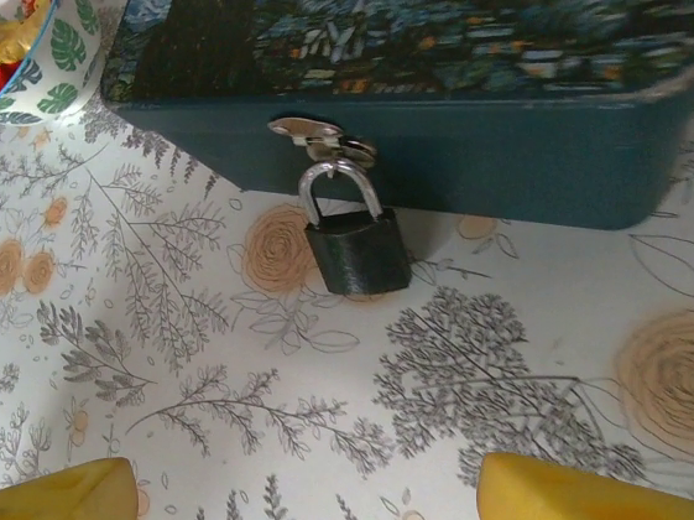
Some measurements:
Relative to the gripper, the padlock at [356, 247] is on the right.
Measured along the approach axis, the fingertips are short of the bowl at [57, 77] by 22.6 centimeters.
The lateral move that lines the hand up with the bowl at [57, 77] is 13.6 centimeters left.
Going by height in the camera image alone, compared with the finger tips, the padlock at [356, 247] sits higher.
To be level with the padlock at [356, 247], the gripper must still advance 8.2 centimeters.
